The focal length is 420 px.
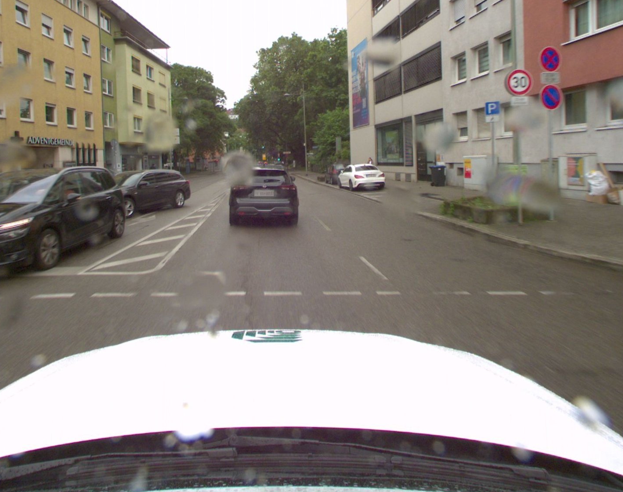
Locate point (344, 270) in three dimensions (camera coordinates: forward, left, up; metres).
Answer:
(7.09, -0.48, -0.36)

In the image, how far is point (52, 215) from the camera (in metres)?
6.50

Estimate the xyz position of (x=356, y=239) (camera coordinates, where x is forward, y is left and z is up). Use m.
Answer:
(9.91, -0.96, 0.18)

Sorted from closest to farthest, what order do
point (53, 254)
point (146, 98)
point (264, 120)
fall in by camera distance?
point (53, 254) < point (146, 98) < point (264, 120)

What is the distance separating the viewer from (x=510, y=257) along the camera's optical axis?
844cm

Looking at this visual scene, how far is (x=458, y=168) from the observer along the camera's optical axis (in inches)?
848

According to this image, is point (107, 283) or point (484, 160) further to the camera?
point (484, 160)

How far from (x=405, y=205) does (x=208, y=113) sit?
49811 millimetres

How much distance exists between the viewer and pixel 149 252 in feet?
26.7

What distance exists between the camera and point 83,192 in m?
7.77

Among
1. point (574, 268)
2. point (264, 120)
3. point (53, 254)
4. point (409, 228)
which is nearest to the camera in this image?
point (53, 254)

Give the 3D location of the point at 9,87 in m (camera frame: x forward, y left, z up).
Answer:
(21.59, 17.60, 8.96)

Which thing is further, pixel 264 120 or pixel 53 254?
pixel 264 120

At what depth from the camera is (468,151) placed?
20.3m

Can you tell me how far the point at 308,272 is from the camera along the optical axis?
7.05 metres

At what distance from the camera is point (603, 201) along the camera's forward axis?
13.5 m

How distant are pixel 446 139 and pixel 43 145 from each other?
24494 mm

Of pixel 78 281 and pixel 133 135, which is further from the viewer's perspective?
pixel 133 135

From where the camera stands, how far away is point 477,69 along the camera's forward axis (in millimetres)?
19213

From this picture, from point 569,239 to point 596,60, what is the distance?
713cm

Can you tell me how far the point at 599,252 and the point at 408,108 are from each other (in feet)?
64.7

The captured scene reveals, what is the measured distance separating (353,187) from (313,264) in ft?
51.8

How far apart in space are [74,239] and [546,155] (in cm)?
1542
